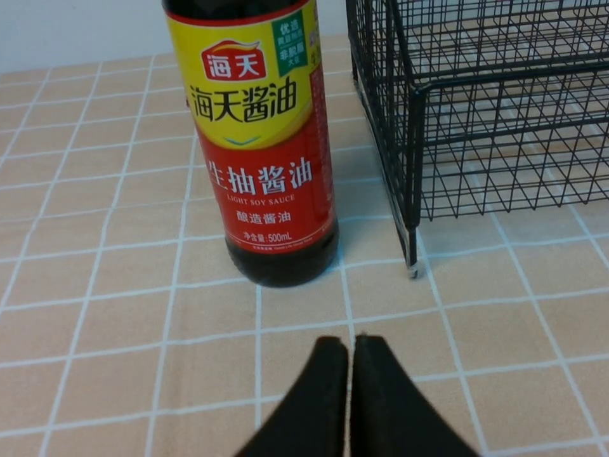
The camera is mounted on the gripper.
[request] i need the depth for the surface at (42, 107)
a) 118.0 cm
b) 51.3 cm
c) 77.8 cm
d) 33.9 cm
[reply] b
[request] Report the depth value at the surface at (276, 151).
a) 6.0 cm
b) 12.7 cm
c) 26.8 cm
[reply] c
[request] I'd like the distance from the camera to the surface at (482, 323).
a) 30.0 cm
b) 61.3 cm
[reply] a
